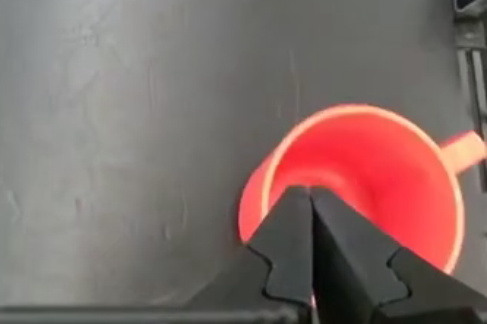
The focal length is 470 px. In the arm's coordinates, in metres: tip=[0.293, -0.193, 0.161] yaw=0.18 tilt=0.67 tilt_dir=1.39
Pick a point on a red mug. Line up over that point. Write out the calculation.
Red mug: pixel (357, 151)
Where the gripper would land: (207, 240)
Gap right in the image ≈ 0.067 m
Gap up in the image ≈ 0.042 m
Image right, in the arm's axes = (cos(yaw), sin(yaw)) = (cos(0.18), sin(0.18)) = (0.984, 0.179)
Image up, in the arm's axes = (-sin(yaw), cos(yaw)) = (-0.179, 0.984)
Move = gap right * image right + gap up * image up = 0.067 * (0.984, 0.179) + 0.042 * (-0.179, 0.984) = (0.058, 0.053) m
Target = tip + move = (0.293, -0.193) + (0.058, 0.053) = (0.351, -0.140) m
Distance to move = sqrt(0.058^2 + 0.053^2) = 0.079 m
Lined up before moving (within 0.02 m)? 0.079 >= 0.02, so no
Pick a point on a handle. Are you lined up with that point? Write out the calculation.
Handle: pixel (464, 151)
Where the gripper would land: (207, 240)
Gap right in the image ≈ 0.105 m
Gap up in the image ≈ 0.037 m
Image right, in the arm's axes = (cos(yaw), sin(yaw)) = (cos(0.18), sin(0.18)) = (0.984, 0.179)
Image up, in the arm's axes = (-sin(yaw), cos(yaw)) = (-0.179, 0.984)
Move = gap right * image right + gap up * image up = 0.105 * (0.984, 0.179) + 0.037 * (-0.179, 0.984) = (0.097, 0.055) m
Target = tip + move = (0.293, -0.193) + (0.097, 0.055) = (0.390, -0.138) m
Distance to move = sqrt(0.097^2 + 0.055^2) = 0.112 m
Lined up (within 0.02 m)? 0.112 >= 0.02, so no
